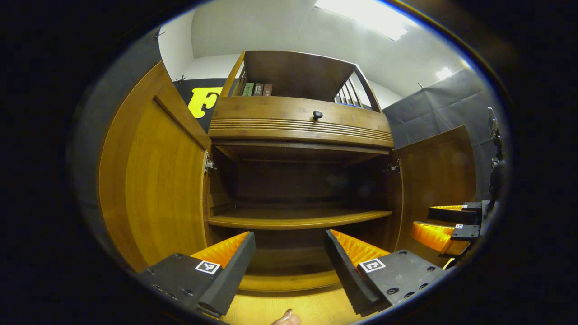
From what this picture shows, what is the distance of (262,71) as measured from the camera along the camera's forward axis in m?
0.628

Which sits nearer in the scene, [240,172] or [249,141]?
[249,141]

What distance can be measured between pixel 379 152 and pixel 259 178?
51.3 centimetres

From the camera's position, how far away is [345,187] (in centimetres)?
68.0

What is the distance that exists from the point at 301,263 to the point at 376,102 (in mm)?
818

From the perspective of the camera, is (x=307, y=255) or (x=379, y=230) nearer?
(x=379, y=230)

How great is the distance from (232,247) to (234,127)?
1.014 feet

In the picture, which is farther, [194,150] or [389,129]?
[389,129]

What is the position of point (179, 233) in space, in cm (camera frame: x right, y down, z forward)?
(-16.0, 11.5, 14.7)

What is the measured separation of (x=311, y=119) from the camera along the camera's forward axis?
0.367 metres

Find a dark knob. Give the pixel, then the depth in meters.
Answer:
[317,114], 0.355 meters

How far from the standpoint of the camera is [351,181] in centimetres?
65.8

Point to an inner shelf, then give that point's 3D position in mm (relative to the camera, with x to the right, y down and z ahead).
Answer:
(293, 219), at (19, 167, 369)

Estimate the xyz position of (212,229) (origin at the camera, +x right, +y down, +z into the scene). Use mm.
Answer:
(-184, 181, 291)

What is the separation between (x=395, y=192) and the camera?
0.362 metres

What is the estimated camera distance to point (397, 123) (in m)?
1.013

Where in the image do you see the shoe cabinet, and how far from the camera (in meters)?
(298, 180), 0.671 meters

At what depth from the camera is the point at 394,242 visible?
1.026 ft

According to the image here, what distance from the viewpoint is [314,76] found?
2.171 ft

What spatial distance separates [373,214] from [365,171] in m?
0.247
